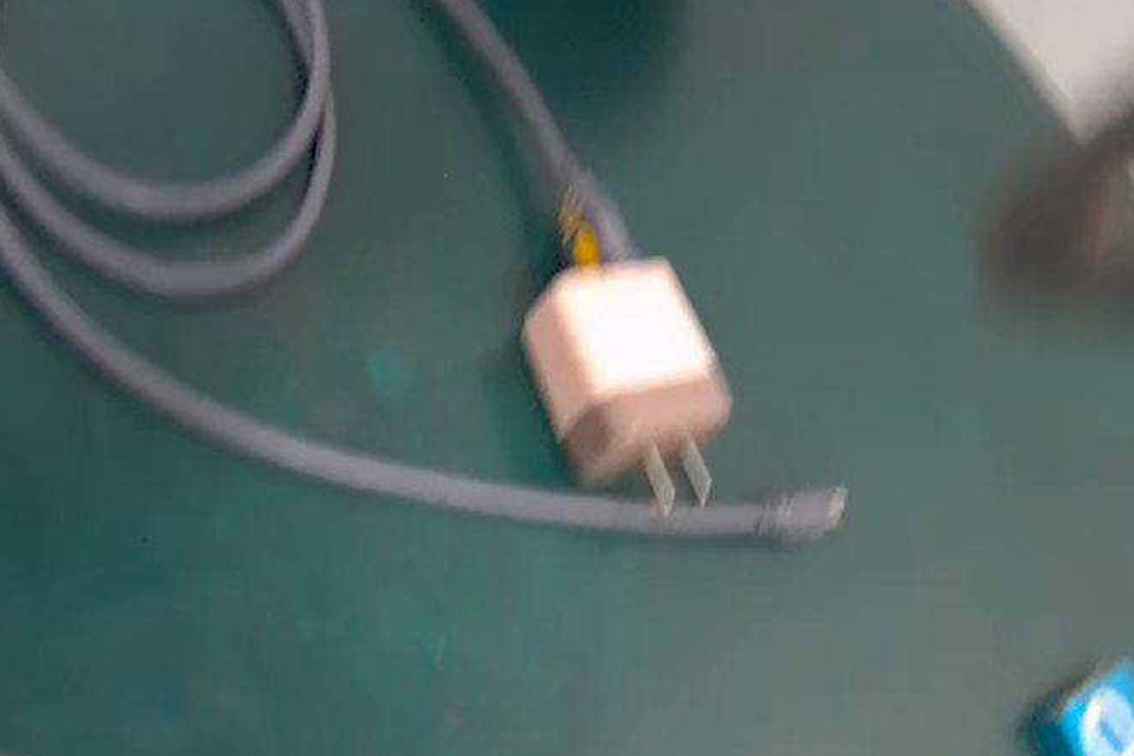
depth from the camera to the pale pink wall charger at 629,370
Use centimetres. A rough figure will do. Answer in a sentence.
The distance between the lens and the pale pink wall charger at 629,370 is 29 cm.
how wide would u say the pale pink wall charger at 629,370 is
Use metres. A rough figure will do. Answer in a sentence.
Measured across, the pale pink wall charger at 629,370 comes to 0.05 m.
